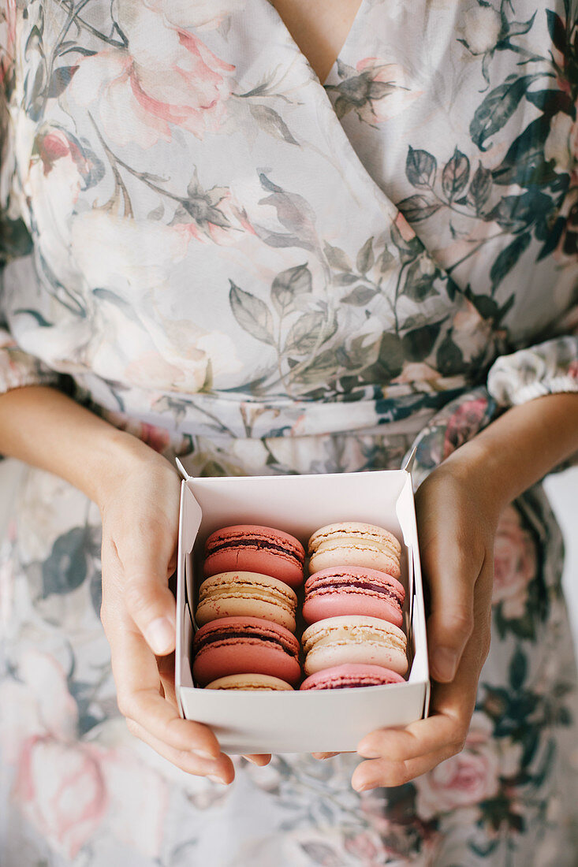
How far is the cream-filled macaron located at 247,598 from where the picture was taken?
Somewhere near 15.7 inches.

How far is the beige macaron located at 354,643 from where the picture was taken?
Somewhere near 14.9 inches.

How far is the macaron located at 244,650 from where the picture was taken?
Somewhere near 14.8 inches.

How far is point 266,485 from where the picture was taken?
Somewhere near 16.8 inches.

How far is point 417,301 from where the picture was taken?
Somewhere near 19.1 inches.

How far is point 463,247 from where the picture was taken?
Somewhere near 19.2 inches.

